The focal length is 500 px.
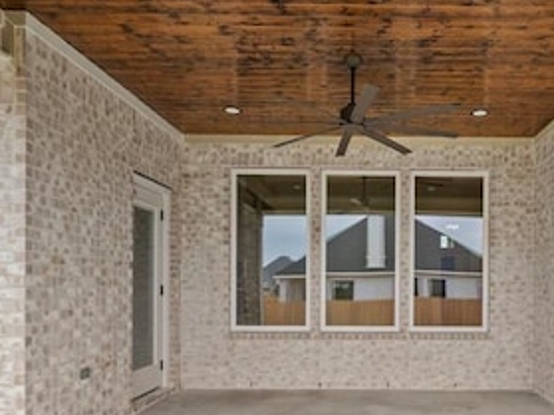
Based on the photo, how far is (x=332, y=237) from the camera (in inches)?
261

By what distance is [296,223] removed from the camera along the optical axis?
678 cm

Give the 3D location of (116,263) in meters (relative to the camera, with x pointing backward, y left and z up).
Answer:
(-5.21, 1.48, -0.59)

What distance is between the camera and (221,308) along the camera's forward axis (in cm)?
669

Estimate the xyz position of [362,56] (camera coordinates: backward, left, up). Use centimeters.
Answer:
(-435, -76, 123)

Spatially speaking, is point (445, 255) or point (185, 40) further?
point (445, 255)

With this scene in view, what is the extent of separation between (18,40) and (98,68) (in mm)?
904

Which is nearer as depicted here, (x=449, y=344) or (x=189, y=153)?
(x=449, y=344)

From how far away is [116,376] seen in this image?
5046mm

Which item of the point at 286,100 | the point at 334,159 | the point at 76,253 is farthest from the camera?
the point at 334,159

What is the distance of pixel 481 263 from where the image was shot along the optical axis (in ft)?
20.1

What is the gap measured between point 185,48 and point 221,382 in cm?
404

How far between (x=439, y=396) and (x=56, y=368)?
13.3 ft

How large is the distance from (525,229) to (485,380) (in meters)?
2.05

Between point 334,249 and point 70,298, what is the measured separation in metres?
3.25

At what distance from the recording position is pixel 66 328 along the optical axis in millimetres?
4373

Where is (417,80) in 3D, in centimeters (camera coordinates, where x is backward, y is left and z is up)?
(-472, -136, 116)

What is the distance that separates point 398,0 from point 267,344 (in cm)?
448

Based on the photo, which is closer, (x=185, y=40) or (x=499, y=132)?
(x=185, y=40)

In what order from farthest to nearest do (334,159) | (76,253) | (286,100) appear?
(334,159) → (286,100) → (76,253)

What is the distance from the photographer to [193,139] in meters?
7.05

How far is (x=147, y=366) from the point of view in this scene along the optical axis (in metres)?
5.98

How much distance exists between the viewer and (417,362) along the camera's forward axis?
6.00 metres
